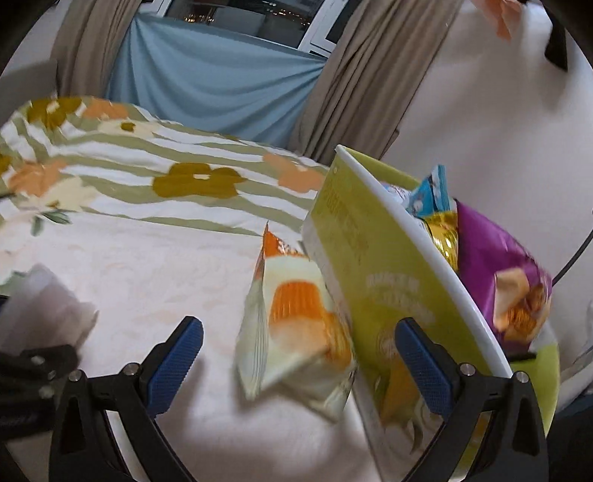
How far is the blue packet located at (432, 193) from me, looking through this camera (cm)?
16.7 centimeters
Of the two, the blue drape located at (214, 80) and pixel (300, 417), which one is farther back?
The blue drape located at (214, 80)
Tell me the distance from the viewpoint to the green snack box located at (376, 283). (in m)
0.135 meters
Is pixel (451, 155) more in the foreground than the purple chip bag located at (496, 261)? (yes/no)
No
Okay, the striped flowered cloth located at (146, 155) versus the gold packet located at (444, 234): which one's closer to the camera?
The gold packet
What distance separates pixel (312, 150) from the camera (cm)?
128.0 centimeters
